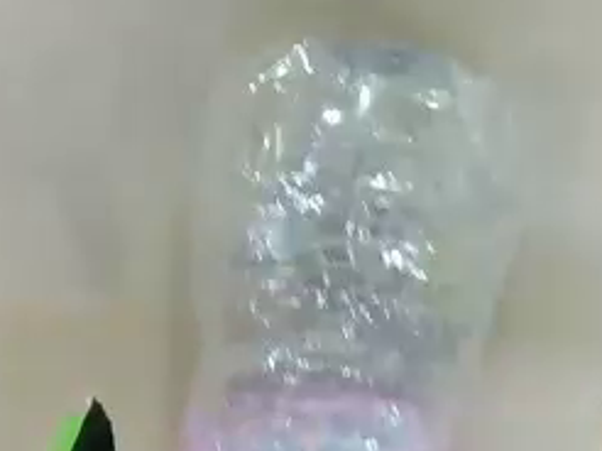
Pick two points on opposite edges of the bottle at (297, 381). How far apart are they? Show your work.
True span ≈ 4.1 cm
Endpoints: (199, 373), (452, 394)
Apparent span = √((452 - 199)² + (394 - 373)²) = 254 px
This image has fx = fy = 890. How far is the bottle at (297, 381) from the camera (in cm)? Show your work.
Depth = focal length × true span / apparent span = 890 × 4.1 / 254 = 14.4 cm
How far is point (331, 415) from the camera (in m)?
0.133
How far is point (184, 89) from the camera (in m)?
0.163
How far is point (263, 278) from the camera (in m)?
0.134
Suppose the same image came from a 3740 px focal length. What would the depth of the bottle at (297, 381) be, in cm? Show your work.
Depth = focal length × true span / apparent span = 3740 × 4.1 / 254 = 60.4 cm
